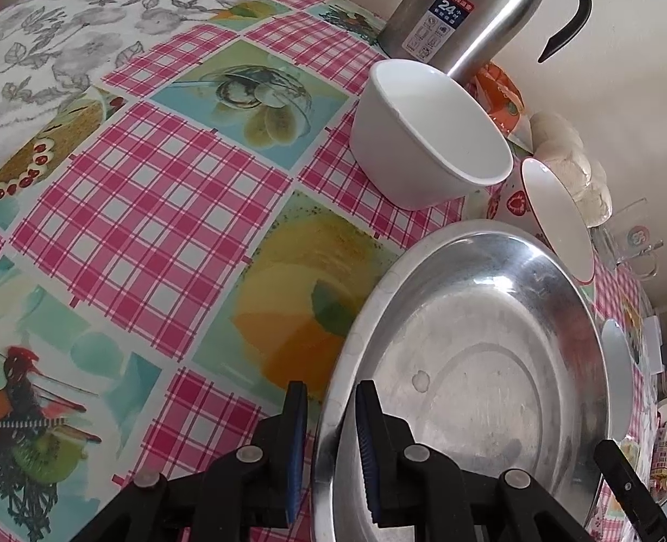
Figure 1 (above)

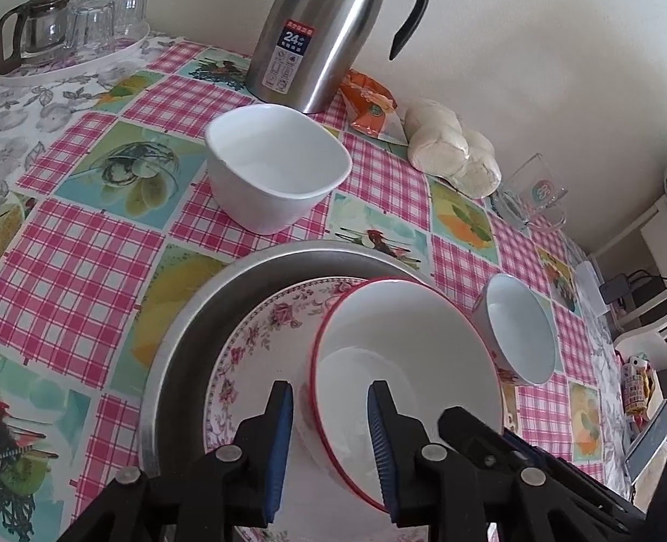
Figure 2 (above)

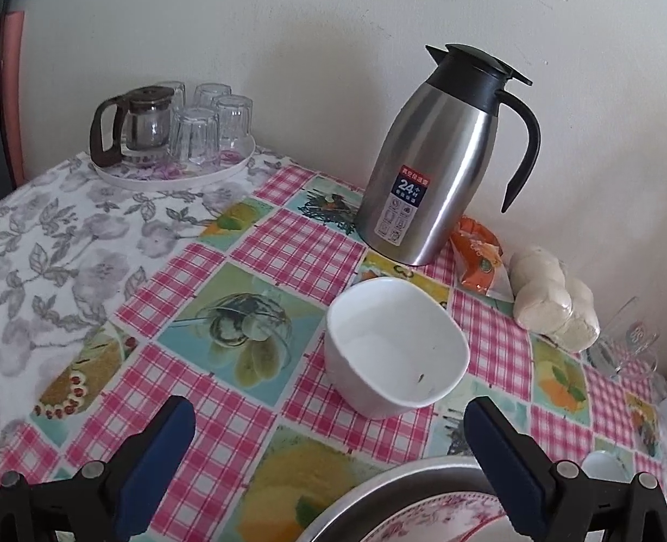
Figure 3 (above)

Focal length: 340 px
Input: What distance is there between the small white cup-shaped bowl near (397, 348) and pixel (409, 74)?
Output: About 39.8 cm.
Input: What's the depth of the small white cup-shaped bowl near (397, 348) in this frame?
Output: About 30.4 cm.
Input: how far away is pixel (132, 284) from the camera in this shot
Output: About 28.1 cm.
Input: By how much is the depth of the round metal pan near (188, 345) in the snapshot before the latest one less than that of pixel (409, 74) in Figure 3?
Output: 29.1 cm.
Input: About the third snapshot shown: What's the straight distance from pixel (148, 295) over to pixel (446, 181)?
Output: About 32.7 cm.
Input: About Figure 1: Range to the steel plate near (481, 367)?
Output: About 16.5 cm.
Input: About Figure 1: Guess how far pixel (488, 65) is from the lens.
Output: About 35.7 cm.
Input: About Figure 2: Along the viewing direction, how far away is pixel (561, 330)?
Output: About 41.2 cm.
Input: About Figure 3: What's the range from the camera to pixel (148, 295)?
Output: About 27.7 cm.
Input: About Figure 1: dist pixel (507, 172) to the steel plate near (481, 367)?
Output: About 13.0 cm.
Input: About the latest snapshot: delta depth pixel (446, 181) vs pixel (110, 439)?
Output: About 16.7 cm.
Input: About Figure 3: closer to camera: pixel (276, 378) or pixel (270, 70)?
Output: Pixel (276, 378).
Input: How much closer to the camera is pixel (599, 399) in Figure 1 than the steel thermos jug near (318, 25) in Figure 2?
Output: 13.8 cm.
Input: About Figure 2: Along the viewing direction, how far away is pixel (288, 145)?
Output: About 29.5 cm.
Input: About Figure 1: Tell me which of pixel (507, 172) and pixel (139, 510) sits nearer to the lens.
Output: Pixel (139, 510).
